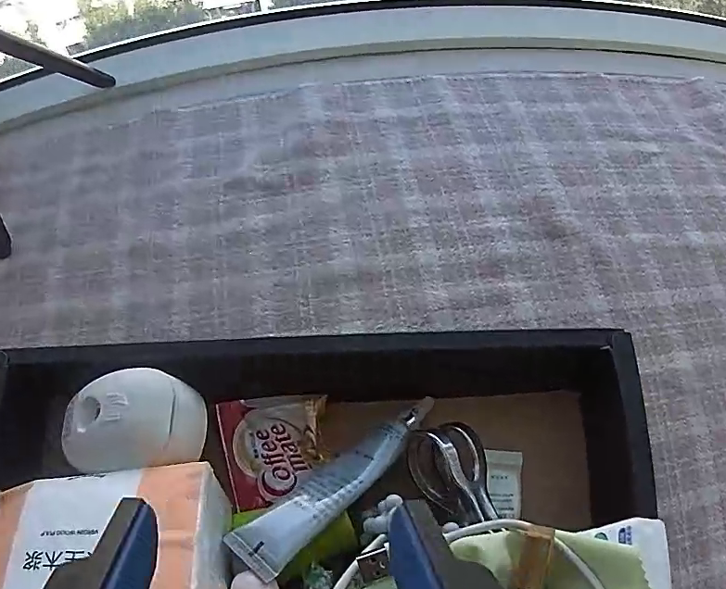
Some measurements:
camera-to-point (548, 210) distance (mm): 339
point (123, 93) distance to camera (mm): 399
point (183, 393) z distance from camera (mm): 234
line length point (112, 114) to point (183, 393) (mm): 270
range to point (670, 498) (mm): 255
point (357, 436) vs point (650, 147) farther: point (650, 147)
Euclidean distance point (357, 436) to point (123, 93) (mm): 319
lens-to-point (112, 114) distance (mm): 395
